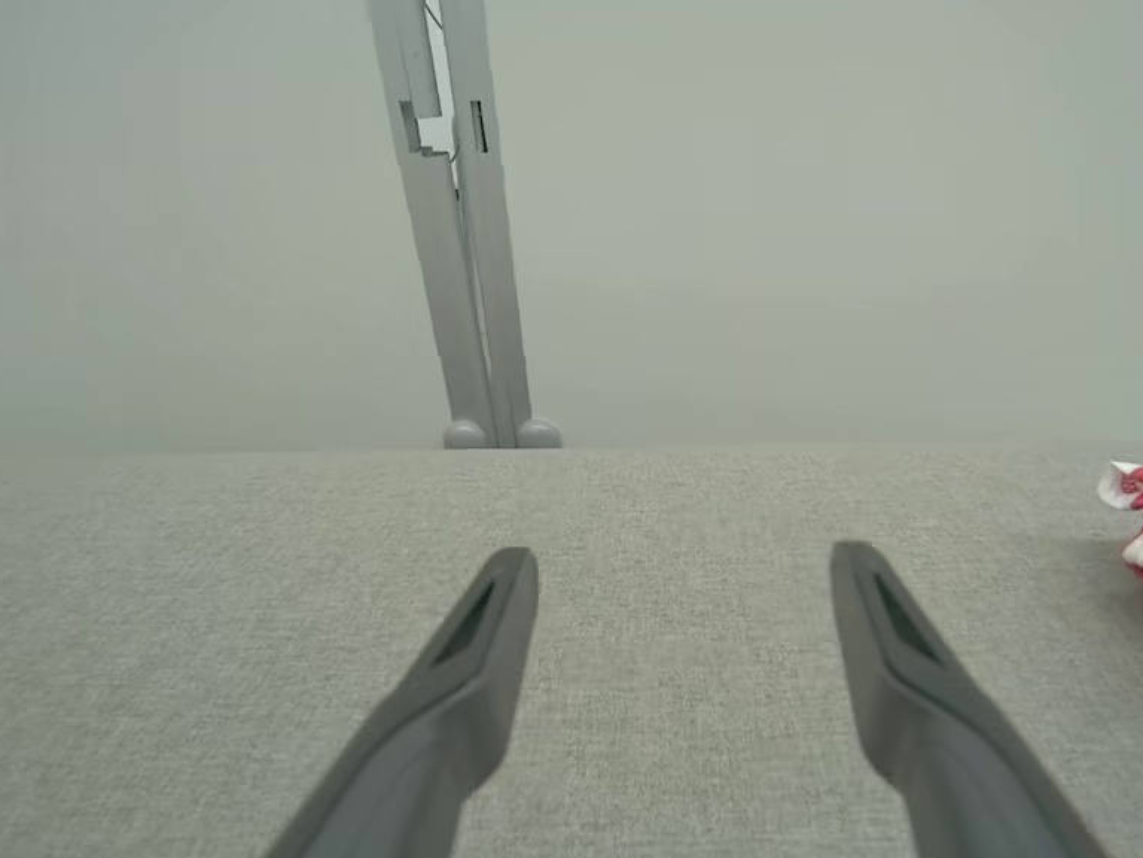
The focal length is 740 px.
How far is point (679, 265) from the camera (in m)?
0.613
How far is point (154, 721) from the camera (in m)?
0.221
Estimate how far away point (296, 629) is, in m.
0.255
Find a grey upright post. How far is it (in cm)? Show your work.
Position in the image: (444, 227)
Edge pixels: (411, 220), (506, 203)
Span in the image = sqrt((506 - 411)**2 + (220 - 203)**2) = 97 px
True span ~ 8.0 cm
Depth = focal length * true span / span in the image = 740 * 8.0 / 97 = 61.0 cm
